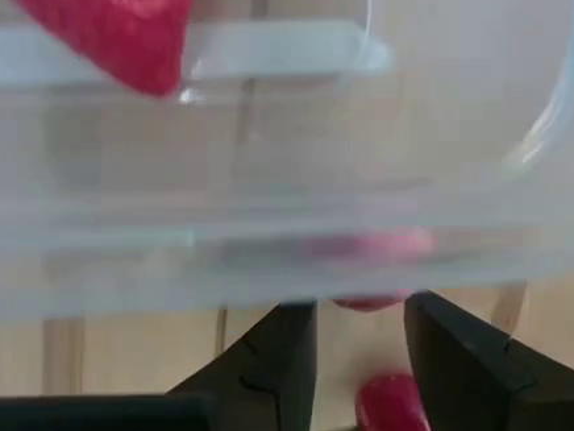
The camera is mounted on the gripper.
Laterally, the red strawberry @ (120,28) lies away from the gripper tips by 4.6 cm left.
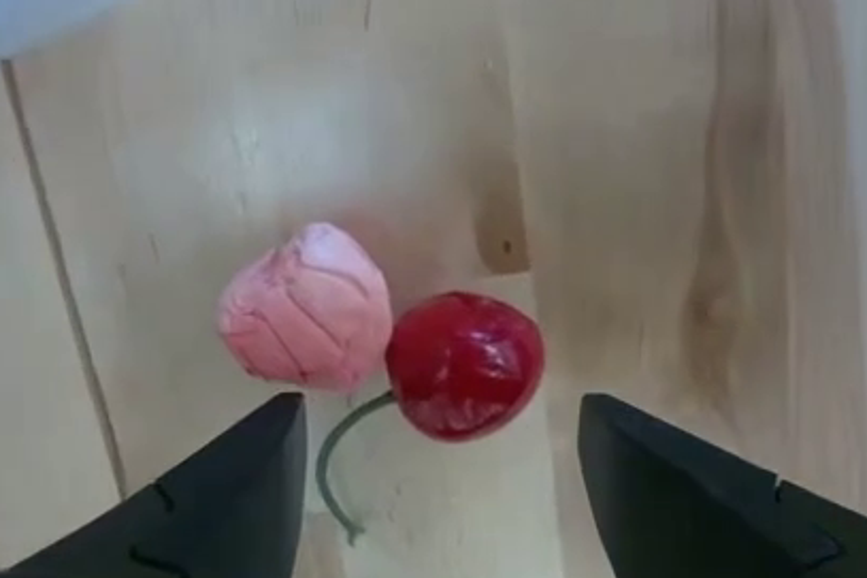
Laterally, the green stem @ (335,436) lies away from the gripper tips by 2.2 cm left.
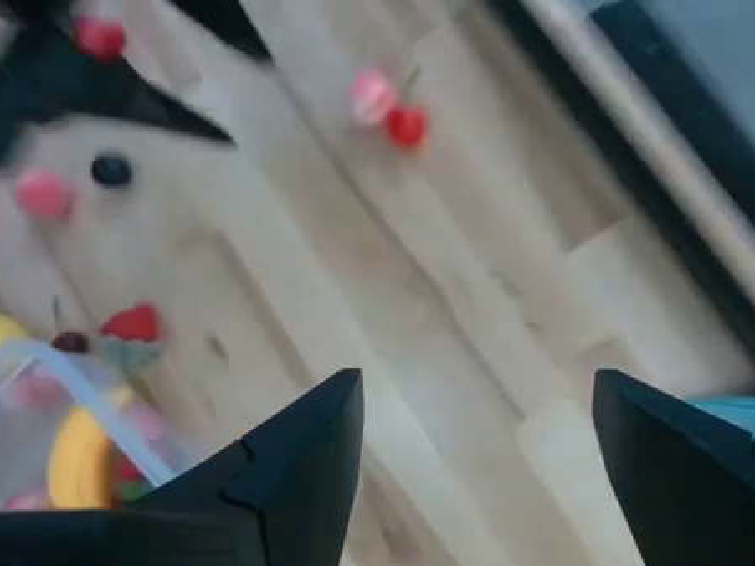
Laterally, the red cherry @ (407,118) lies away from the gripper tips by 3.2 cm left.
